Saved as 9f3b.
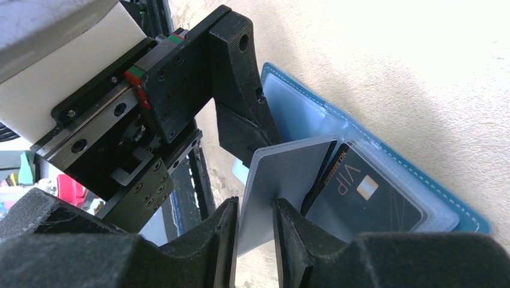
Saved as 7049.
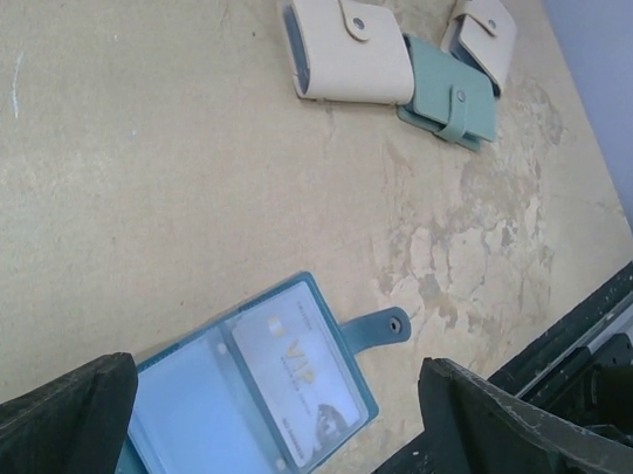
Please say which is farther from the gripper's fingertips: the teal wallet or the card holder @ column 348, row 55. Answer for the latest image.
the teal wallet
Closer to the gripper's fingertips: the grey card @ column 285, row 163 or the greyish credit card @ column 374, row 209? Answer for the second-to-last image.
the grey card
